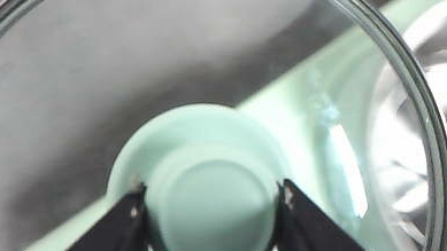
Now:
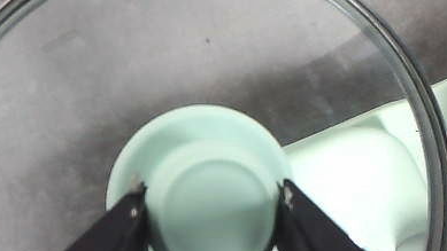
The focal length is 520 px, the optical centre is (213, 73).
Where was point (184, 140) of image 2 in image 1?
moved
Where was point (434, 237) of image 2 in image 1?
moved
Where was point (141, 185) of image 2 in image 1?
on the gripper
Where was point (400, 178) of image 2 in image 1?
hidden
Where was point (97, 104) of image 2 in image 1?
out of view
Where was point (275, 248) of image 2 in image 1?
on the gripper
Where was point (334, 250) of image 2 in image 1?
on the gripper
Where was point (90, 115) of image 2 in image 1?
out of view
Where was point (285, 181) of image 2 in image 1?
on the gripper
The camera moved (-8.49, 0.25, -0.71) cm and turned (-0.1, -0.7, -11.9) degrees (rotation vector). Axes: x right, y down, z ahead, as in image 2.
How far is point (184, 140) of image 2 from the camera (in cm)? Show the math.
Same point in image 1: it moved, so can't triangulate
Depth ~ 12.2 cm
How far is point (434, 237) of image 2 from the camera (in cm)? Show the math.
Same point in image 1: it moved, so can't triangulate
Depth ~ 15.9 cm
